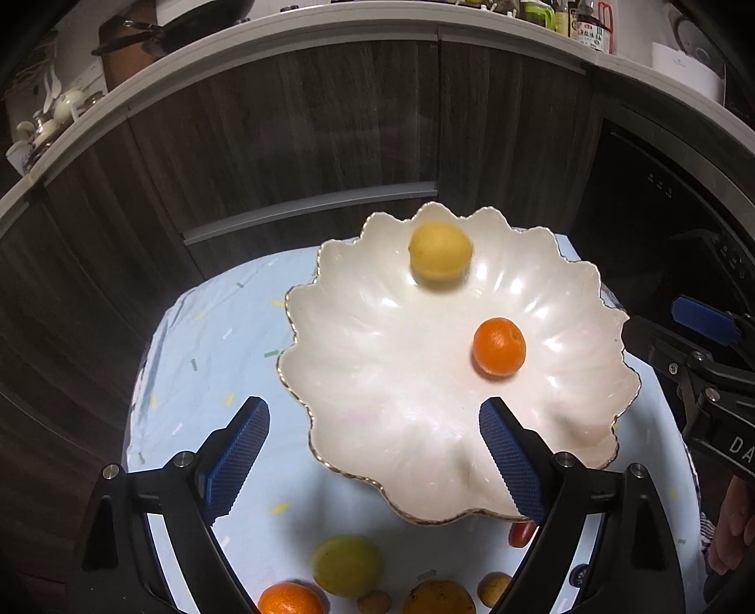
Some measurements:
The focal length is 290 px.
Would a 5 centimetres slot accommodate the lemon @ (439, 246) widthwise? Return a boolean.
false
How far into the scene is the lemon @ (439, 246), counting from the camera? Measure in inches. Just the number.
9.9
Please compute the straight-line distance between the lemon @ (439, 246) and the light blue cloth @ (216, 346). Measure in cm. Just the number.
24.5
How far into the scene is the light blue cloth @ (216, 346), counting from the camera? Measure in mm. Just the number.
273
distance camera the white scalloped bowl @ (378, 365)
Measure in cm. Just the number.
24.7
